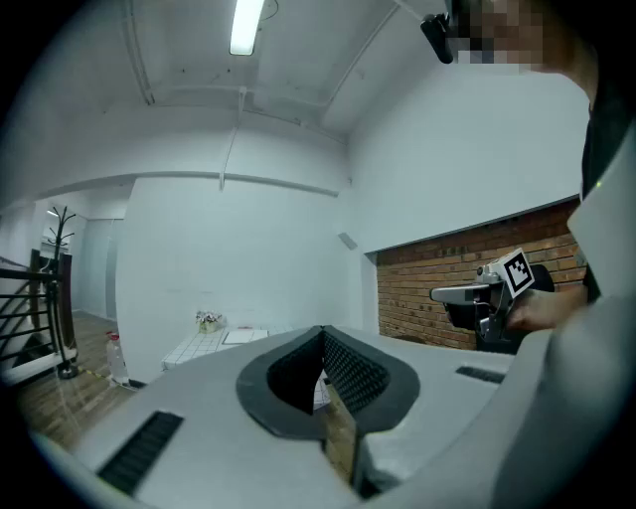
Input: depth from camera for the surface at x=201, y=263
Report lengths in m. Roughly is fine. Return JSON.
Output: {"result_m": 1.10}
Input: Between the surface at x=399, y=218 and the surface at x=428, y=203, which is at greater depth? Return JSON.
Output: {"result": "surface at x=399, y=218"}
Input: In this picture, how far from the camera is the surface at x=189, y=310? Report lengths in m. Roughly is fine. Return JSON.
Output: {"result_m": 0.99}
